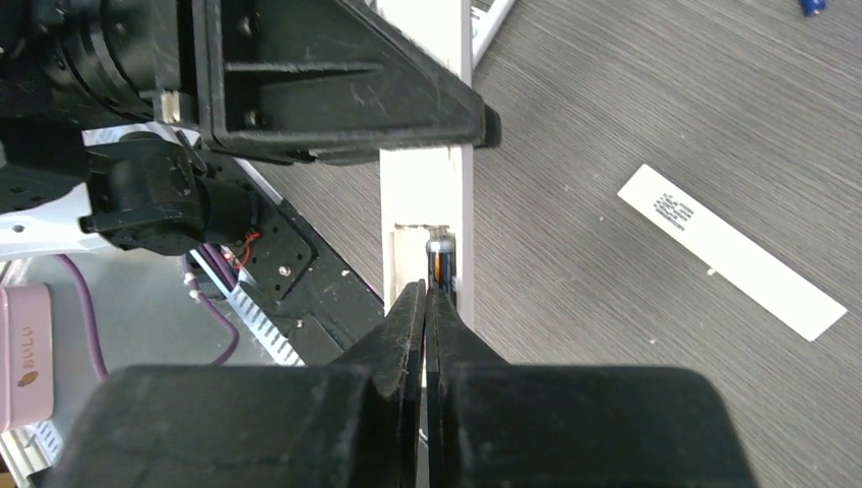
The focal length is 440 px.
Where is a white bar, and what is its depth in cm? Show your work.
Location: (803, 307)
Edges: (718, 271), (743, 236)
Apparent size = √((743 − 718)² + (271 − 236)²) = 43 px
True size ≈ 2.8 cm
Depth = focal length × true size / apparent size = 440 × 2.8 / 43 = 28.7 cm
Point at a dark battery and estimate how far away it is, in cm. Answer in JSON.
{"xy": [441, 244], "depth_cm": 14.6}
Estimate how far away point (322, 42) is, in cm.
14.1
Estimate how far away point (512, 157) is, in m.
0.353
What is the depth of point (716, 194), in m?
0.299
